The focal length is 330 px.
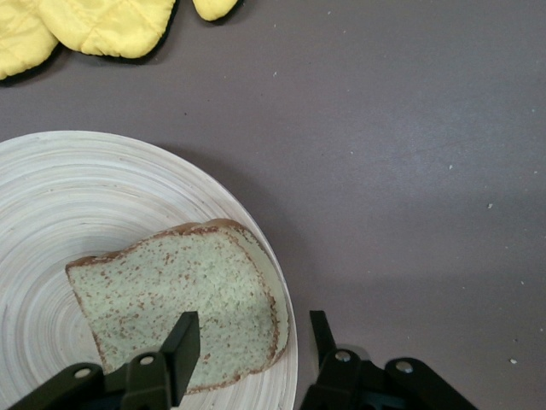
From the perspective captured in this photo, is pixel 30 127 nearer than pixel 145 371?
No

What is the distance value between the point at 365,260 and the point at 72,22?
280 mm

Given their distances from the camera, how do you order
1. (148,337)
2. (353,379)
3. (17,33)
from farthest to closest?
(17,33) > (148,337) > (353,379)

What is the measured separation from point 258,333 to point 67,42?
25.1 centimetres

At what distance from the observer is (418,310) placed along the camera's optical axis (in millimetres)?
254

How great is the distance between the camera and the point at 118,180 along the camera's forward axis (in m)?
0.23

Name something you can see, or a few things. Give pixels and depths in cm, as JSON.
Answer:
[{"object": "bread", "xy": [183, 295], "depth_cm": 21.8}, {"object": "plate", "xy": [69, 196], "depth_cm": 23.5}]

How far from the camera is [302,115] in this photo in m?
0.26

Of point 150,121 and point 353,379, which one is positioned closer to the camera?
point 353,379

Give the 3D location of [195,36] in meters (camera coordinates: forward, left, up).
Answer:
(0.259, 0.063, 0.134)

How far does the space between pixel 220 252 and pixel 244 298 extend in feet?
0.11

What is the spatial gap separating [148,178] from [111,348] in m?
0.12

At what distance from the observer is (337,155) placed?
256mm

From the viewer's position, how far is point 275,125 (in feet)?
0.84

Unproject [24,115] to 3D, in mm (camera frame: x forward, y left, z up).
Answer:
(265, 203, 73)

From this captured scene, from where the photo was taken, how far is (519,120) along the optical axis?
0.25 m

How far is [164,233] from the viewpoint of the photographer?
0.22 metres

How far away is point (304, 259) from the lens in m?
0.26
